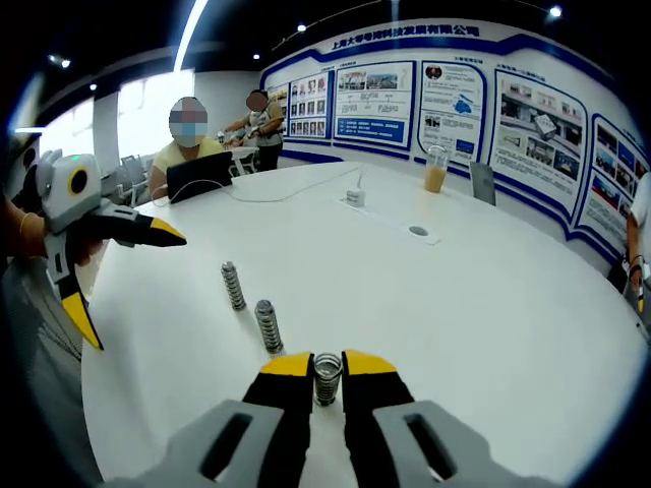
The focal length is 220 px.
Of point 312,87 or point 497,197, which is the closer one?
point 497,197

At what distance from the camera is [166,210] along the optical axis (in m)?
0.470

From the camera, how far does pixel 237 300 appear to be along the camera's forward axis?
209 millimetres

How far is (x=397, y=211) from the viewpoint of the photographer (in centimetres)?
48.9

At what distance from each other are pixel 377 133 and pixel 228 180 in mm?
2097

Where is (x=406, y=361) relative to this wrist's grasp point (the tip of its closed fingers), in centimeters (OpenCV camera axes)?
(6.7, 4.0, 4.5)

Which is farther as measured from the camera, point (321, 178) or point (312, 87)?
point (312, 87)

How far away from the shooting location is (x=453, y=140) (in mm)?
1568

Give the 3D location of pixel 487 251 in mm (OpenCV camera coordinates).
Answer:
(327, 0, 353)

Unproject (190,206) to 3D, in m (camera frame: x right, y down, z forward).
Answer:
(-0.376, -0.121, 0.487)

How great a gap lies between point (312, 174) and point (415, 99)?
1.776 metres

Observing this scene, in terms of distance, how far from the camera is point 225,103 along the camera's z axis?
3.366 m

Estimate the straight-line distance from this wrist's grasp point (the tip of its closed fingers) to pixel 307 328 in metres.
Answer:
0.081

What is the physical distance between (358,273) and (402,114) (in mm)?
2266

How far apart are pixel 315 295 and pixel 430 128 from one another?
2.166 m

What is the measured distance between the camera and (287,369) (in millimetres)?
81

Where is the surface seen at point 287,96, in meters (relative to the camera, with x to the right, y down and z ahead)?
(-0.742, -2.773, 3.032)

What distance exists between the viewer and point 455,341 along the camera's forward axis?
0.607 feet

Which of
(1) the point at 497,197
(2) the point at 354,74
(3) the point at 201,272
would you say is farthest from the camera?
(2) the point at 354,74

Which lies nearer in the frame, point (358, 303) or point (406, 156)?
point (358, 303)

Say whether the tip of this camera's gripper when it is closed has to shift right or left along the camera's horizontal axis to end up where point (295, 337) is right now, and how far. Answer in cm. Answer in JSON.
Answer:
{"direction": "left", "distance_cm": 3.6}

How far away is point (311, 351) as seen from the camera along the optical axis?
18.0 centimetres

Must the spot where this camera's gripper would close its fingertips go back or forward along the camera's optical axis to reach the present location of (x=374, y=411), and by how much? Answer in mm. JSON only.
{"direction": "back", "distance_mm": 69}

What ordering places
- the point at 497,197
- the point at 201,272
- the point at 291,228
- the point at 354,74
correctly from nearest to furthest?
the point at 201,272 → the point at 291,228 → the point at 497,197 → the point at 354,74

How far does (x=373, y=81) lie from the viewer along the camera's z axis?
1.860 m

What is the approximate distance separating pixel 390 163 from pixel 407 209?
2.008 m

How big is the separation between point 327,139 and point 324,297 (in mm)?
3063
